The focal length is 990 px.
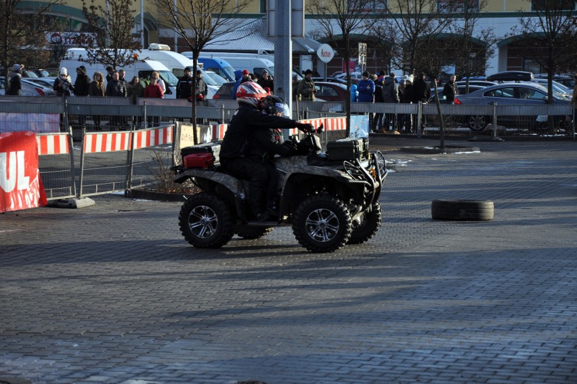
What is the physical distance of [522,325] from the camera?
25.0 feet

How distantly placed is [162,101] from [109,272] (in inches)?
816

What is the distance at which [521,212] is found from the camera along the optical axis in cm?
1499

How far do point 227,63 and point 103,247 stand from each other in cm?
3642

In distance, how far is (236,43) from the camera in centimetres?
5694

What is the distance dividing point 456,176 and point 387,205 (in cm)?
495

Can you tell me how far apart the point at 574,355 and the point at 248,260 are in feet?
15.9

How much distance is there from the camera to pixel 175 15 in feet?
65.6

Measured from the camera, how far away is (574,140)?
97.7 ft

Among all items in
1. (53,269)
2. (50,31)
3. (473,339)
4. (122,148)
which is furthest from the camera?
(50,31)

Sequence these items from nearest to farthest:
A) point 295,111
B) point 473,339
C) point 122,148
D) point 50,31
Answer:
point 473,339
point 122,148
point 295,111
point 50,31

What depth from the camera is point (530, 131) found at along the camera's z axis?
3058 centimetres

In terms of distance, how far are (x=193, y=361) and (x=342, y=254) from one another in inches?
192

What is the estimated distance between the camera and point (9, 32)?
35.6m

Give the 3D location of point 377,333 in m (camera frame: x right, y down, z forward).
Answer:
(0.66, 1.05, 7.36)

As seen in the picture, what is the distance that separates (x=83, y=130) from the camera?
625 inches

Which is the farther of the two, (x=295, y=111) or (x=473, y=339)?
(x=295, y=111)

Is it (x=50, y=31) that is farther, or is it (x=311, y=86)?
(x=50, y=31)

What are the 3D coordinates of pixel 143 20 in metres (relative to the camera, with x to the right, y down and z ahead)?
(-8.99, -10.63, 61.38)

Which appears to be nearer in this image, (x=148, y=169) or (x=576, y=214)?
(x=576, y=214)

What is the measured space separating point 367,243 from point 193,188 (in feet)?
18.9

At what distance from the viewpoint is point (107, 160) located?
17.7 m

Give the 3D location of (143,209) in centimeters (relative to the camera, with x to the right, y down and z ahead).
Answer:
(-226, 28, 1547)
